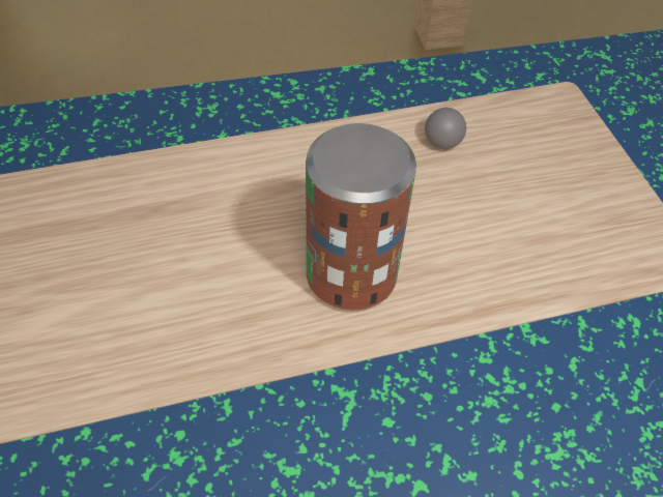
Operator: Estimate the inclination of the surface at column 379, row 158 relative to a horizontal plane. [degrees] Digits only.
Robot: 0
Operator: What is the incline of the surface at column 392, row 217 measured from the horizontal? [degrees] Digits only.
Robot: 90
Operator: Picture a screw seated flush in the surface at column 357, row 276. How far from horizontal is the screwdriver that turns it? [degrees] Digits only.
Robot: 0
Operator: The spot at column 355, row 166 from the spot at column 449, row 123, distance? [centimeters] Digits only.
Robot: 18.5
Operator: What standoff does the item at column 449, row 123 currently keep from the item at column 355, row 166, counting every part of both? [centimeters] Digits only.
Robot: 11.1
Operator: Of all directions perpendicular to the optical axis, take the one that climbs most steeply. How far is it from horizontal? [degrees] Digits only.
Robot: 38
